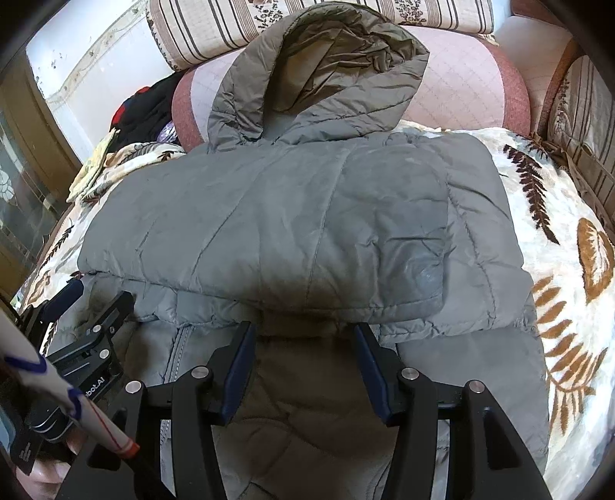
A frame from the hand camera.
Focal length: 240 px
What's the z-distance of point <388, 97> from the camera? 0.237 m
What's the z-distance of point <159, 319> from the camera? 0.166 m
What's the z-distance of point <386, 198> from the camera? 0.123 m
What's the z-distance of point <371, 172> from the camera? 0.135 m
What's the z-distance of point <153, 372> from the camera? 0.141 m
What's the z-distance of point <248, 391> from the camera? 0.125 m
